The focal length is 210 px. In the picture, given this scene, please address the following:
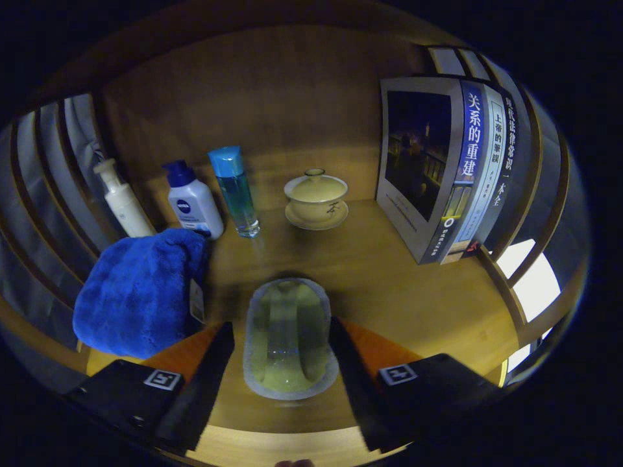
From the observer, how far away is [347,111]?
289 mm

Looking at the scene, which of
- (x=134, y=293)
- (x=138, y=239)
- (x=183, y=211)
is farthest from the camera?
(x=183, y=211)

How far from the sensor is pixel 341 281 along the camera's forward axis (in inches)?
10.02

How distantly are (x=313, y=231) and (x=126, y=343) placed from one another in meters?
0.311

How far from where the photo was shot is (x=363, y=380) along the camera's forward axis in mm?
75

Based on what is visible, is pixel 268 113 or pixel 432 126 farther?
pixel 268 113

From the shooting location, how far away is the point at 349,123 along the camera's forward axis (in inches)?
12.00

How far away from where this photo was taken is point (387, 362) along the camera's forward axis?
0.275ft

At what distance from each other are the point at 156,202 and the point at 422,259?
503mm

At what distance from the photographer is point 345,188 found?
32.1cm

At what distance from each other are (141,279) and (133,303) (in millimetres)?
38

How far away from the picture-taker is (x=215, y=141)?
30.2 centimetres

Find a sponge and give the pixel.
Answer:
(287, 336)

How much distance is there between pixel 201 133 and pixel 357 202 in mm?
315

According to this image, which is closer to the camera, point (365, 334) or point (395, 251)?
point (365, 334)

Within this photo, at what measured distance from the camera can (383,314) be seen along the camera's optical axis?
211 millimetres

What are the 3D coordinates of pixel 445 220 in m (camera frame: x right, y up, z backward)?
(0.154, 0.019, -0.207)

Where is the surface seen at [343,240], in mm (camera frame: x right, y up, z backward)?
(48, -12, -314)

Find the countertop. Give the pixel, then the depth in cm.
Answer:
(411, 286), 23.7 cm
